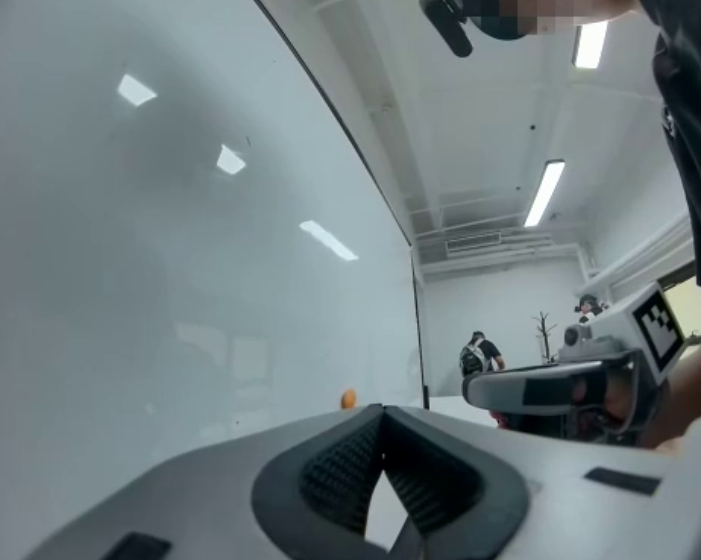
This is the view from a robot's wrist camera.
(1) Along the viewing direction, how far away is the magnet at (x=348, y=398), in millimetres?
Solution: 305
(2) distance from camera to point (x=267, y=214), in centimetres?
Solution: 23.0
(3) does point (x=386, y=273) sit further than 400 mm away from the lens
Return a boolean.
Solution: true
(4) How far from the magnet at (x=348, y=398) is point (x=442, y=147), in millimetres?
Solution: 2796
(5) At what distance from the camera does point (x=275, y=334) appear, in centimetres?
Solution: 21.4
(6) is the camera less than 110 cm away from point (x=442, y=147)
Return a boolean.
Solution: false
